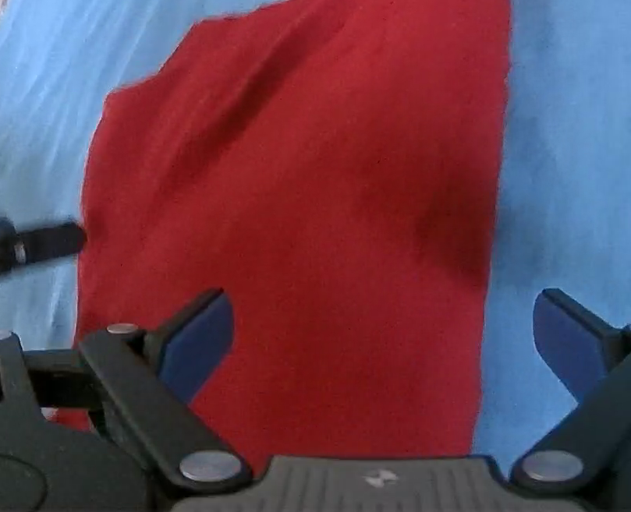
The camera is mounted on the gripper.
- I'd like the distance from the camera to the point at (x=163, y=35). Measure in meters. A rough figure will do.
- 0.45 m, roughly.
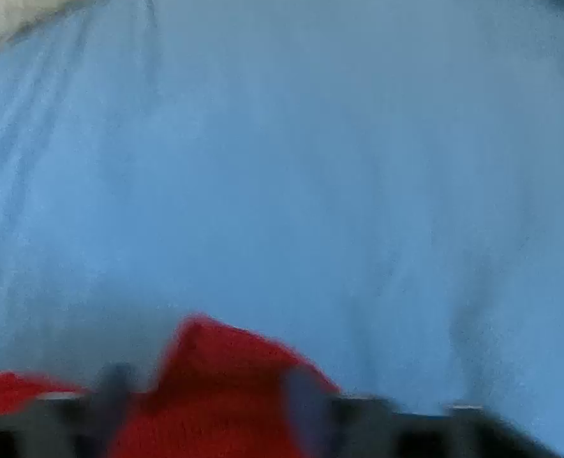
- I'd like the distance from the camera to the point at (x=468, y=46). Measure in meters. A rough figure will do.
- 0.30 m, roughly.
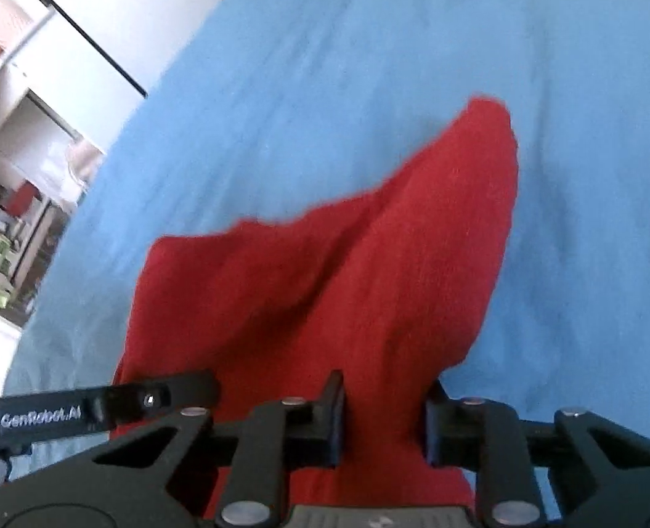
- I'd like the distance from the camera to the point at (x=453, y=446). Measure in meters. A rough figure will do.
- 0.09 m, roughly.
